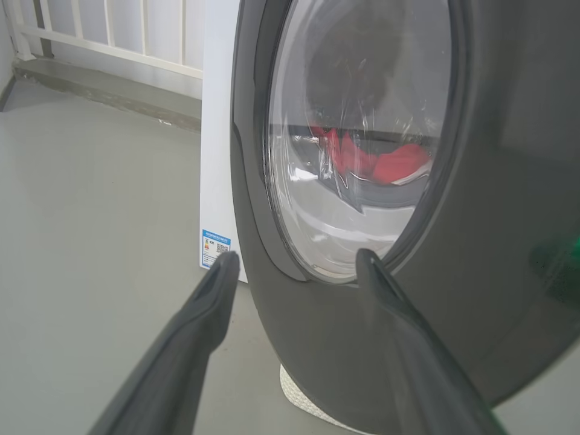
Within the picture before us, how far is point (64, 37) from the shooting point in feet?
4.026

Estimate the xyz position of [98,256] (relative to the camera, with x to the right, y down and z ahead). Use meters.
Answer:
(-0.410, 0.084, 0.631)

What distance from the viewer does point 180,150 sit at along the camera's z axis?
107.5 cm

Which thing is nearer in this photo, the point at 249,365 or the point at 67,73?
the point at 249,365

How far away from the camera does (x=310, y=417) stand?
1.627 feet

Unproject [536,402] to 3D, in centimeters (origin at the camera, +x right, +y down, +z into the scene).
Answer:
(58.8, 43.9, 64.0)

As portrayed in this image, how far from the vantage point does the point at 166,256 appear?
680 mm

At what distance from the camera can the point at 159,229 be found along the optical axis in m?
0.742

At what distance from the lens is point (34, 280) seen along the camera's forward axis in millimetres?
549

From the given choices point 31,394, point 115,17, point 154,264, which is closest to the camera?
point 31,394

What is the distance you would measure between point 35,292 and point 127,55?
1053 mm

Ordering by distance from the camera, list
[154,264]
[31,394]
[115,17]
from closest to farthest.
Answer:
1. [31,394]
2. [154,264]
3. [115,17]

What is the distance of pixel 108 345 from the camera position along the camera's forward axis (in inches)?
19.49

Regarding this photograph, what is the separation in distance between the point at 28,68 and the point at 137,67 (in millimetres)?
431

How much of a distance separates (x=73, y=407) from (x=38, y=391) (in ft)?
0.191

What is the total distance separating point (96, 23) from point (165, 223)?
1.003 metres

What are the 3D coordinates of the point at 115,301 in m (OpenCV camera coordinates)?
(-0.335, 0.163, 0.562)

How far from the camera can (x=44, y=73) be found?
118.7 cm

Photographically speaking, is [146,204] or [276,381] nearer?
[276,381]

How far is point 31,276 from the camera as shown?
554 mm

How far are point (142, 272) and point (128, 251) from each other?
6.9 cm

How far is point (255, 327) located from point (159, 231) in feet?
1.123

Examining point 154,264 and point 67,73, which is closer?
point 154,264
